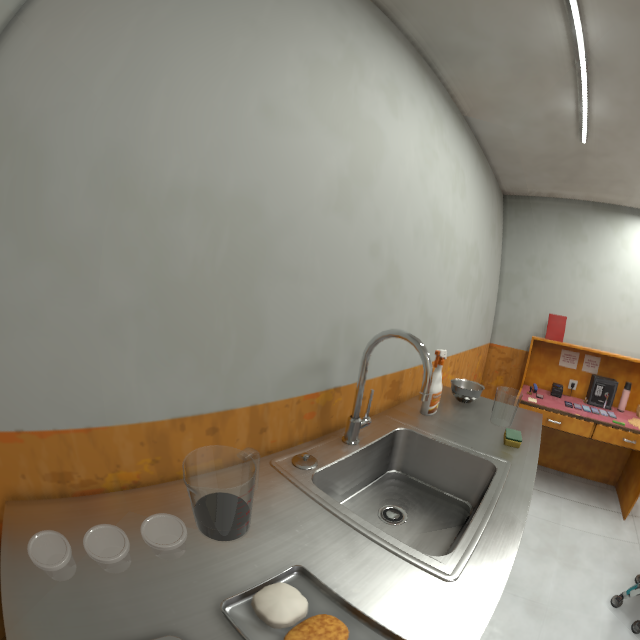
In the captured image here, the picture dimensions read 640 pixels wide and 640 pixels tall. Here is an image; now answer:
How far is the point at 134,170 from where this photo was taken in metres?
0.35

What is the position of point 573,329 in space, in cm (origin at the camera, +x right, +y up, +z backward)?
(230.3, -8.6, -183.7)

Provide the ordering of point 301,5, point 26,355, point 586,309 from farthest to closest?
1. point 586,309
2. point 301,5
3. point 26,355

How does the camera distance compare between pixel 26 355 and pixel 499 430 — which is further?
pixel 499 430

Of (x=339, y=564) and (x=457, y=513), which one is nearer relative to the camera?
(x=339, y=564)

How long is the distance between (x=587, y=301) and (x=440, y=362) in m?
2.10

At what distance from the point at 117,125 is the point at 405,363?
3.828 feet

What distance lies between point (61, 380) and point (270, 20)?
2.959 ft

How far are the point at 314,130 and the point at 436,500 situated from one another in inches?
44.32

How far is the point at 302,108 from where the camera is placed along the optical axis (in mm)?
549

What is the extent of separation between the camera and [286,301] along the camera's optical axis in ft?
2.07

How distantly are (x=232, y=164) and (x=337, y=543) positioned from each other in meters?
0.73

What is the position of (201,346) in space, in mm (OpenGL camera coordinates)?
(-225, -50, -503)

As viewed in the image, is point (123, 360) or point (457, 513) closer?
point (123, 360)

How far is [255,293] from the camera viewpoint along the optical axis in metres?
0.57

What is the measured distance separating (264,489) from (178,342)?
358mm

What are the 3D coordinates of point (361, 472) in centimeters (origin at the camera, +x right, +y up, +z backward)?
(12.7, -46.5, -77.1)

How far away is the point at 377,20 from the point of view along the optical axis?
2.144ft

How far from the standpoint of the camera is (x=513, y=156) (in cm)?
155.4

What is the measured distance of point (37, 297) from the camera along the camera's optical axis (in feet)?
0.91

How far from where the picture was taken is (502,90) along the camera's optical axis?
943 mm

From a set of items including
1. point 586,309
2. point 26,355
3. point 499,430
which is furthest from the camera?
point 586,309

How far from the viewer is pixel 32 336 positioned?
27.5cm
